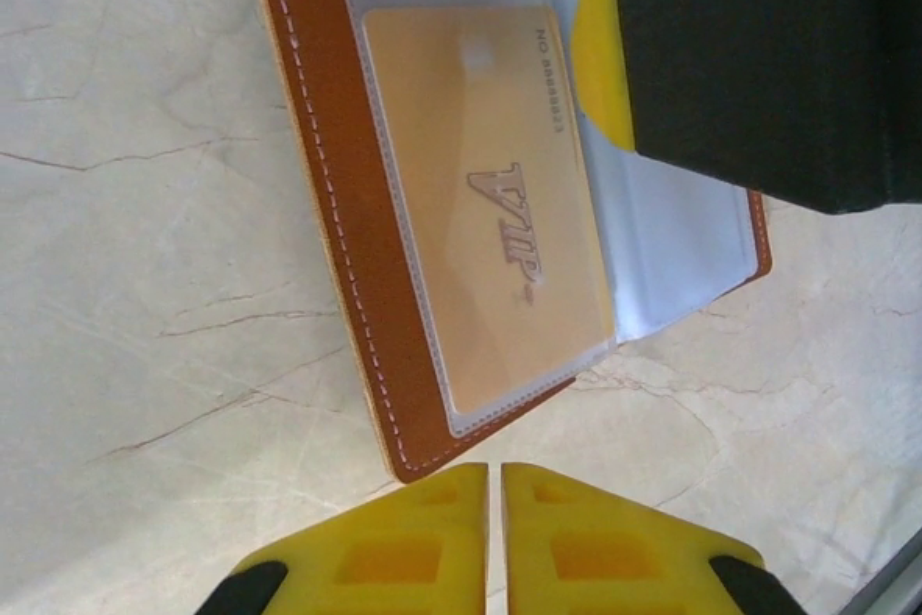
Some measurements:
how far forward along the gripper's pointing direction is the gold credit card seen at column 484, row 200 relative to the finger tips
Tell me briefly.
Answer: About 2.4 inches, forward only.
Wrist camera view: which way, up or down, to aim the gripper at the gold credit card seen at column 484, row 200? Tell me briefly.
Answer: Up from the camera's view.
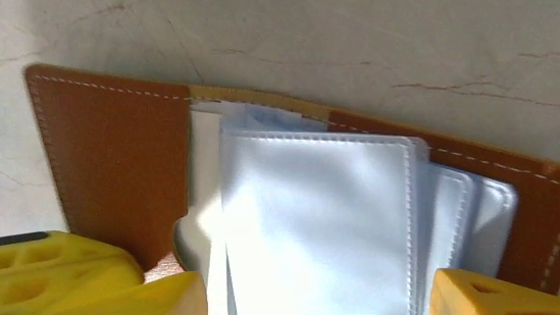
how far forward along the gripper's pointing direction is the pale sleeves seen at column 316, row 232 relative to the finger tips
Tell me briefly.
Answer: About 0.5 inches, forward only.
